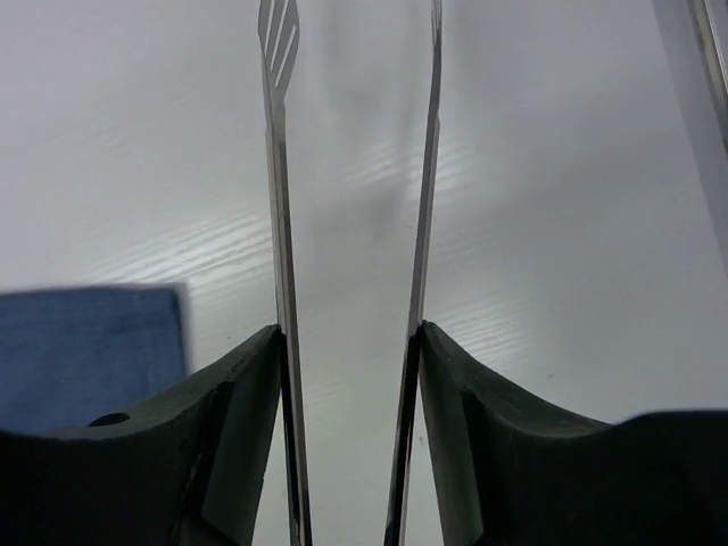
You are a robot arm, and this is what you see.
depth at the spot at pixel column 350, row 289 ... 26.3 cm
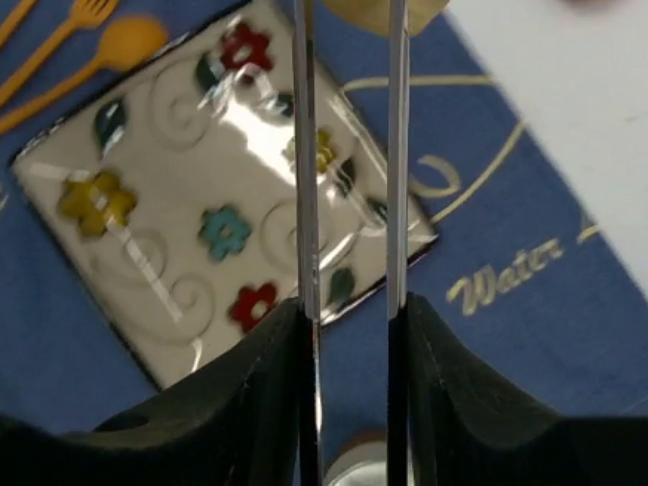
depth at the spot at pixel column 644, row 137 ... 40.2 cm
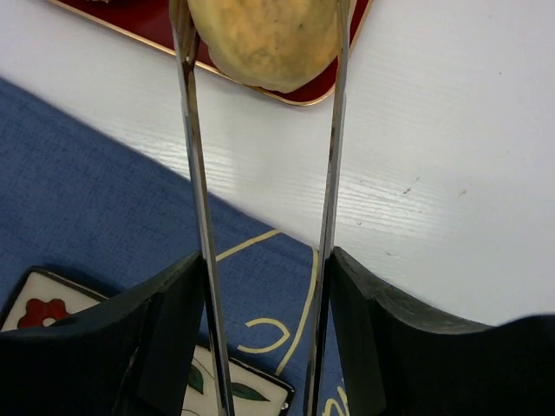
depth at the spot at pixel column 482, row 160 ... 26.6 cm
